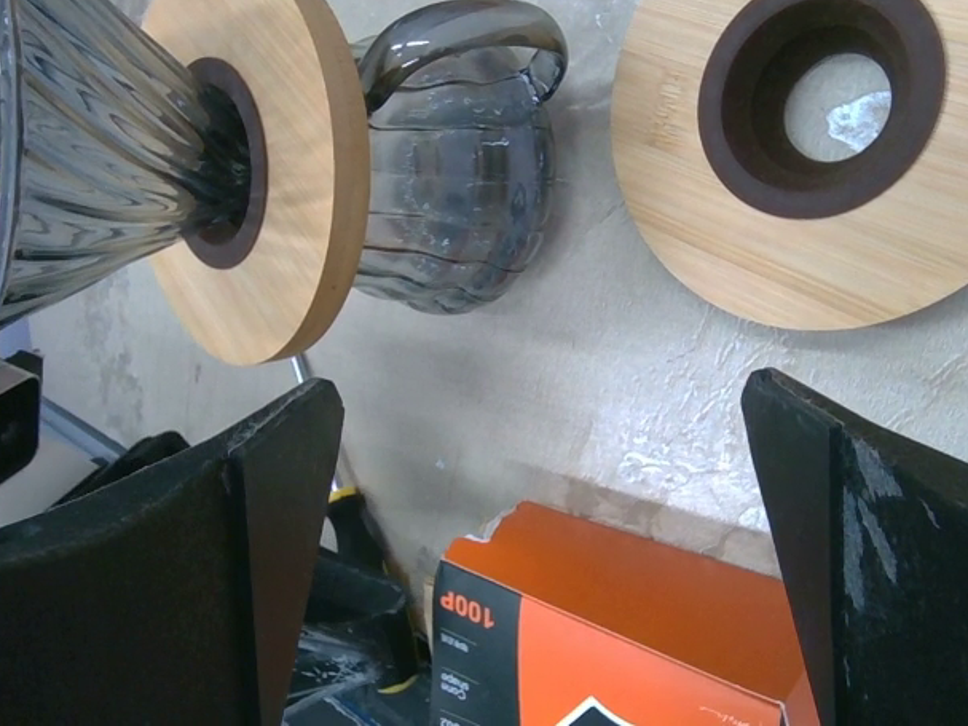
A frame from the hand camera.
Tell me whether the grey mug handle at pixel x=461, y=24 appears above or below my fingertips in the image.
above
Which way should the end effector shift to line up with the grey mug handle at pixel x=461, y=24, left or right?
left
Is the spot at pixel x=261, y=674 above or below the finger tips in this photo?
below
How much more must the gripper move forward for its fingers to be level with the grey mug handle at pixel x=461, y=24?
0.106m
